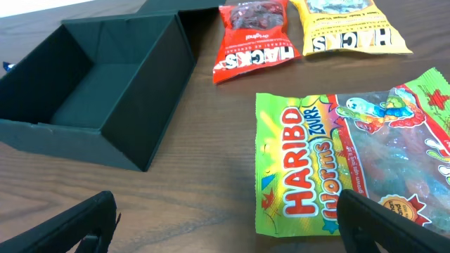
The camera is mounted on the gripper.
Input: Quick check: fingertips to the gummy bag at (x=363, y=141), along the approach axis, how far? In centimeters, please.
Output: 9.9 centimeters
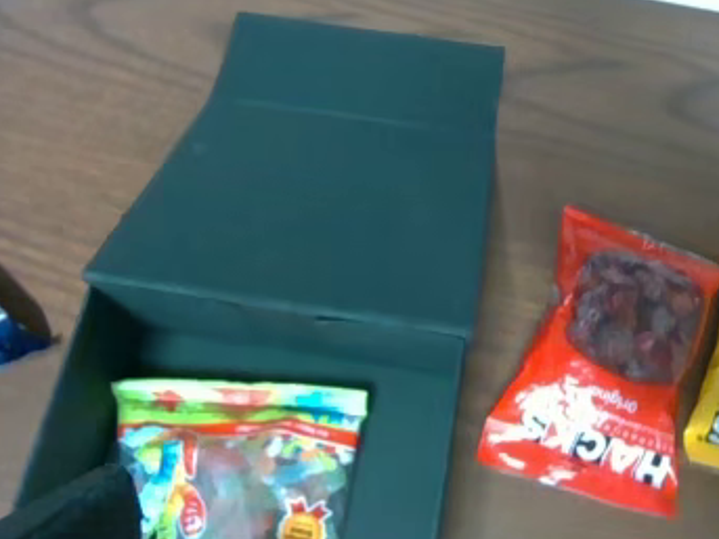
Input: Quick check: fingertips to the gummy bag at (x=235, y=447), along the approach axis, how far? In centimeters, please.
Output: 22.4 centimeters
